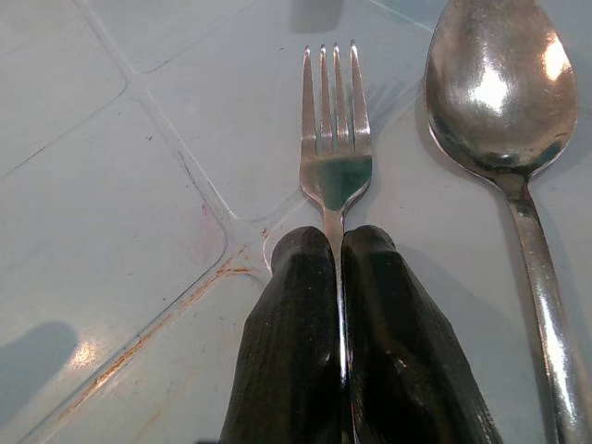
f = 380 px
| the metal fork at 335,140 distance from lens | 12.3 centimeters |
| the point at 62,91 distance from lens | 17.0 centimeters |
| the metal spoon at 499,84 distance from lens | 10.6 centimeters |
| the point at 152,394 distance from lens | 9.2 centimeters |
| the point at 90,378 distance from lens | 9.7 centimeters |
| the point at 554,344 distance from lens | 8.0 centimeters |
